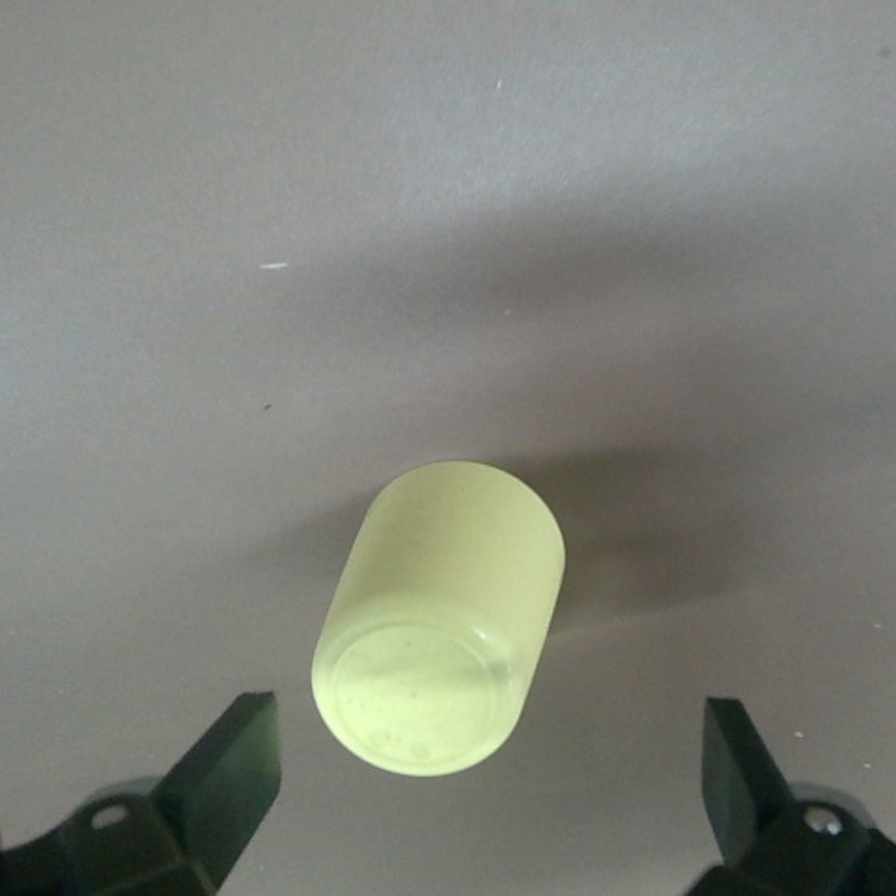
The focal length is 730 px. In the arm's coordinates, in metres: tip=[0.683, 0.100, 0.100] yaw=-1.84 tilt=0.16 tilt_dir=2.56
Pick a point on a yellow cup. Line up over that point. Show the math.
Yellow cup: pixel (445, 626)
Spot straight below the gripper: (506, 663)
Gap right in the image ≈ -0.016 m
Gap up in the image ≈ 0.011 m
Image right, in the arm's axes = (cos(yaw), sin(yaw)) = (cos(-1.84), sin(-1.84)) = (-0.266, -0.964)
Image up, in the arm's axes = (-sin(yaw), cos(yaw)) = (0.964, -0.266)
Move = gap right × image right + gap up × image up = -0.016 × (-0.266, -0.964) + 0.011 × (0.964, -0.266) = (0.015, 0.012) m
New position = tip + move = (0.683, 0.100) + (0.015, 0.012) = (0.698, 0.112) m
Length of the move = √(0.015² + 0.012²) = 0.019 m
Already lined up (within 0.02 m)? 0.019 < 0.02, so yes
